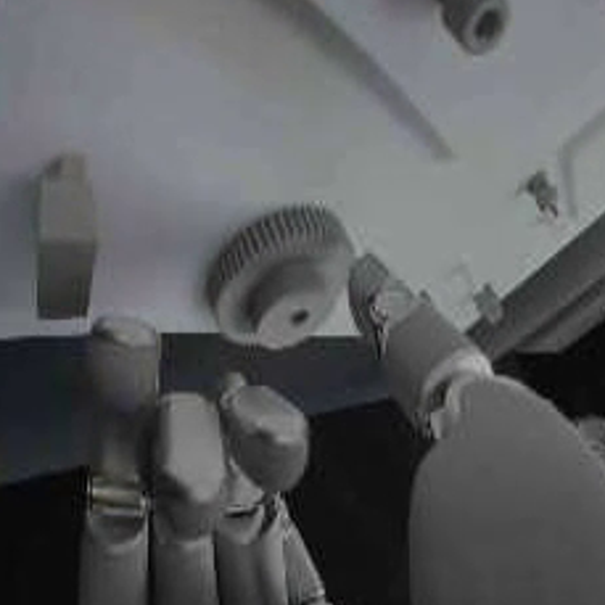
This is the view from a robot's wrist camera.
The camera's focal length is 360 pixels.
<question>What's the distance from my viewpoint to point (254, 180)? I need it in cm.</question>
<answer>Depth: 11.0 cm.</answer>
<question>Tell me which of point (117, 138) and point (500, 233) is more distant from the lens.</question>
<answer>Point (500, 233) is further away.</answer>
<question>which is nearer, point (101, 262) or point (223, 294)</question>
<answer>It looks like point (101, 262) is nearer.</answer>
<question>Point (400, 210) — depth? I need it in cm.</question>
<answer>Estimated at 15.4 cm.</answer>
